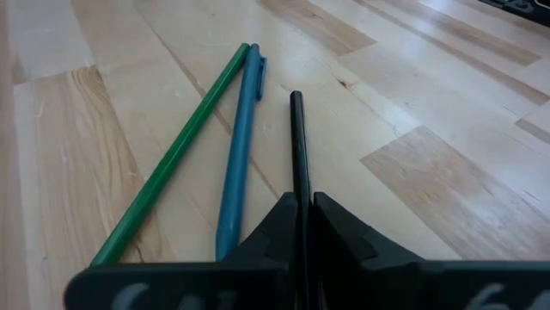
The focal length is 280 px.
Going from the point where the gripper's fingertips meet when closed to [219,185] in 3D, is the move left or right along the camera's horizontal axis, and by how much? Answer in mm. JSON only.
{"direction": "left", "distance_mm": 29}

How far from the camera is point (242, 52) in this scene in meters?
0.128

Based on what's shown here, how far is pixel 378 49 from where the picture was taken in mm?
154

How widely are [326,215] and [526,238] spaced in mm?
71

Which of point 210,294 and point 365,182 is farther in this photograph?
point 365,182

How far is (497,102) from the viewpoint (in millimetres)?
135

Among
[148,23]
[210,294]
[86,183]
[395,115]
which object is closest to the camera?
[210,294]

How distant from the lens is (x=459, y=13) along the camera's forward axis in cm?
19.2

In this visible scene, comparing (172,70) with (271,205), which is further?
(172,70)

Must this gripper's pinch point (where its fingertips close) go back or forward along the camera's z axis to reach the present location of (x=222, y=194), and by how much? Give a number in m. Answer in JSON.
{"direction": "back", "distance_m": 0.023}

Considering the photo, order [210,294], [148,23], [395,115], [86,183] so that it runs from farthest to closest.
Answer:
[148,23] > [395,115] > [86,183] > [210,294]

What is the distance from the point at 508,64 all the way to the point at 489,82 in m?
0.027

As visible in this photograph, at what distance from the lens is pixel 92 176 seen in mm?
89

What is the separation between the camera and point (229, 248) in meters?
0.076

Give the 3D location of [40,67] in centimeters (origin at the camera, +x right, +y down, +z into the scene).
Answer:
(-10.5, -4.0, 12.2)

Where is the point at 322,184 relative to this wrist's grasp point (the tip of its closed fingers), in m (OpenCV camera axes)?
(0.005, -0.010, -0.015)

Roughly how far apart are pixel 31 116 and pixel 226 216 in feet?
0.288

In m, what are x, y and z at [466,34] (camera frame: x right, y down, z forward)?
(0.119, -0.078, 0.174)

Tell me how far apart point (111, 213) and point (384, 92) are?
116mm

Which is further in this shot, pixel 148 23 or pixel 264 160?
pixel 148 23

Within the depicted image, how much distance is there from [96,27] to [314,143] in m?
0.123

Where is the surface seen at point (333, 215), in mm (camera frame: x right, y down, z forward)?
(17, 17, 83)

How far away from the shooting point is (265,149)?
0.333ft

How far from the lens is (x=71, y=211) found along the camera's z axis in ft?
0.266

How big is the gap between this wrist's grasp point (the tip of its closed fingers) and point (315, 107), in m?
0.041

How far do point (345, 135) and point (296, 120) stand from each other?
0.79 inches

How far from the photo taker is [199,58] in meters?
0.127
